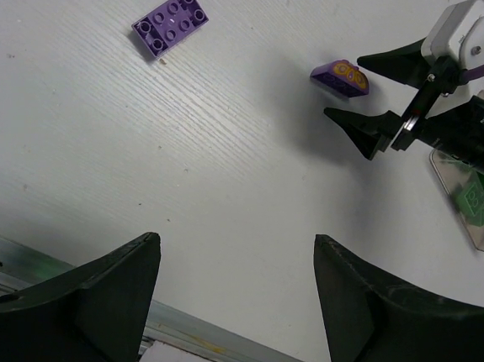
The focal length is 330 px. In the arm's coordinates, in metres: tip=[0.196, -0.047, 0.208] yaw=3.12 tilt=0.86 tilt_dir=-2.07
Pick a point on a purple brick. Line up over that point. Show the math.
Purple brick: pixel (175, 19)
Spot straight below the gripper: (148, 194)
Gap right in the image ≈ 0.024 m
Gap up in the image ≈ 0.157 m
Image right, in the arm's axes = (cos(yaw), sin(yaw)) = (cos(3.12), sin(3.12)) = (-1.000, 0.022)
Image up, in the arm's axes = (-sin(yaw), cos(yaw)) = (-0.022, -1.000)
Move = gap right × image right + gap up × image up = 0.024 × (-1.000, 0.022) + 0.157 × (-0.022, -1.000) = (-0.027, -0.156) m
Goal = tip + move = (0.196, -0.047) + (-0.027, -0.156) = (0.169, -0.203) m
Distance to move = √((-0.027)² + (-0.156)²) = 0.158 m
Lined up before the move (within 0.02 m)? 0.158 ≥ 0.02, so no
